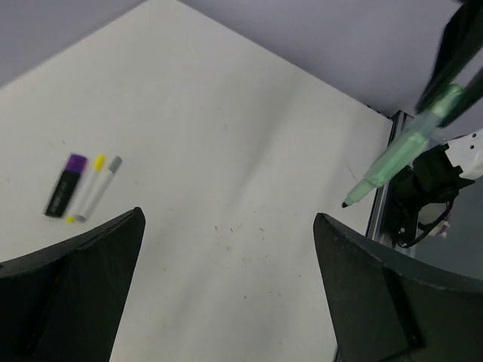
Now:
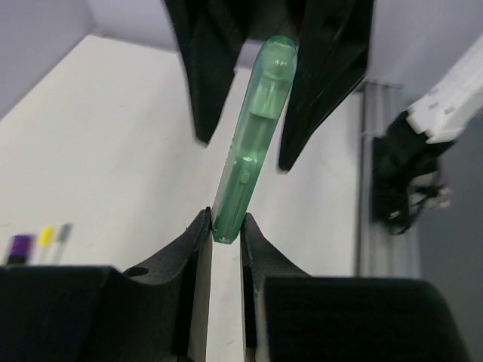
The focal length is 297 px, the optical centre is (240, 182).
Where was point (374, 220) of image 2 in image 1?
[382, 231]
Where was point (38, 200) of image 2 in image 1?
[95, 129]
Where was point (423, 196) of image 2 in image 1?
[430, 222]
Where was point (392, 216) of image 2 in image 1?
[401, 231]
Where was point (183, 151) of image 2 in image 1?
[231, 124]
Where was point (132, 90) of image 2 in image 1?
[194, 56]
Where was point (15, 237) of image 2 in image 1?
[71, 156]
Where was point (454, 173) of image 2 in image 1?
[455, 211]
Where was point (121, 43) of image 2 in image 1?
[191, 10]
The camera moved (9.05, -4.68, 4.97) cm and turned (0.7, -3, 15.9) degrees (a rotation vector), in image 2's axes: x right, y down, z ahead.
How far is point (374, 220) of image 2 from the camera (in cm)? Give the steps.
Same point in image 1: (382, 231)
Lens distortion: small
Corrected for the turn = (382, 231) rotated by (-0.7, 3, -15.9) degrees = (410, 192)
Parallax in x = 410 − 374 = 36 px
Pixels from centre = 410 − 240 = 170 px
Depth = (focal length × move right − pixels from centre × move ahead) / parallax = (297 × 9.05 − 170 × 4.97) / 36 = (2687.85 − 844.9) / 36 = 1842.95 / 36 = 51.2 cm
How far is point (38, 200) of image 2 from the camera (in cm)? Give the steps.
Same point in image 1: (95, 129)
Lens distortion: small
Corrected for the turn = (95, 129) rotated by (-0.7, 3, -15.9) degrees = (106, 172)
Parallax in x = 106 − 38 = 68 px
Pixels from centre = 106 − 240 = -134 px
Depth = (focal length × move right − pixels from centre × move ahead) / parallax = (297 × 9.05 − (-134) × 4.97) / 68 = (2687.85 − (-665.98)) / 68 = 3353.83 / 68 = 49.3 cm
